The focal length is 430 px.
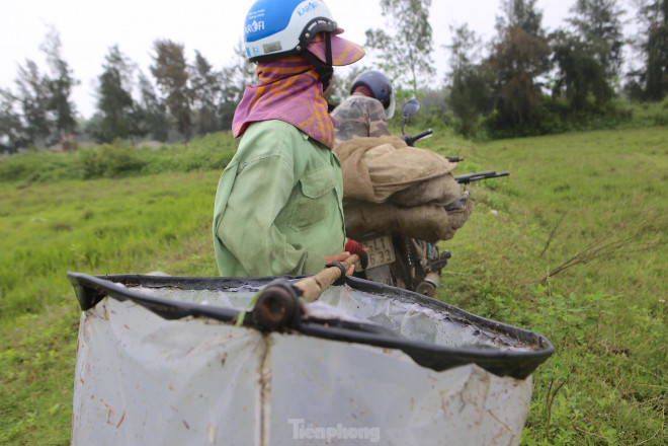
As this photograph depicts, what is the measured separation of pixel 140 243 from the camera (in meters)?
5.80

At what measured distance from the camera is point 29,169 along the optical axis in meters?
20.6

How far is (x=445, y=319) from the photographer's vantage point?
1.05 meters

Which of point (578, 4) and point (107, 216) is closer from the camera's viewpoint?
point (107, 216)

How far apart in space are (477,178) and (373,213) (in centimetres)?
117

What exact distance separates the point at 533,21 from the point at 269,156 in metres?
31.4

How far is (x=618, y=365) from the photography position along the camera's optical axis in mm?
2201

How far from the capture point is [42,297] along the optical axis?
14.7 feet

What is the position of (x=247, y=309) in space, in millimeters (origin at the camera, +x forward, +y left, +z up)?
(692, 140, -140)

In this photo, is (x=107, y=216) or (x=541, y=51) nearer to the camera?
(x=107, y=216)

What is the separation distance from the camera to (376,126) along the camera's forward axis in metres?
3.05

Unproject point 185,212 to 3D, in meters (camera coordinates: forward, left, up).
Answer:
(7.70, 2.67, 0.19)

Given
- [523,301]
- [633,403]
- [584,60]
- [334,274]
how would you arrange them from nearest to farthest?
[334,274] → [633,403] → [523,301] → [584,60]

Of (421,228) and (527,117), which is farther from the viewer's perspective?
(527,117)

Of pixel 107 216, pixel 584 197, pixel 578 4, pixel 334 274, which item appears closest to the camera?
pixel 334 274

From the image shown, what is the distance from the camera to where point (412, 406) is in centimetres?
71

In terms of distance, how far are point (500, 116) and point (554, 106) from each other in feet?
9.55

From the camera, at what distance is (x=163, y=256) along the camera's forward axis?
521 centimetres

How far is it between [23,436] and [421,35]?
25.6m

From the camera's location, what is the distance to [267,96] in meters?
1.54

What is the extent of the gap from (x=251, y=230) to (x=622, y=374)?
2035mm

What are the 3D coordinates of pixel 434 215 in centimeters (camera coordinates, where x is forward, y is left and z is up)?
(233, -55, 4)

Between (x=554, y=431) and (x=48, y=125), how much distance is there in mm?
37250
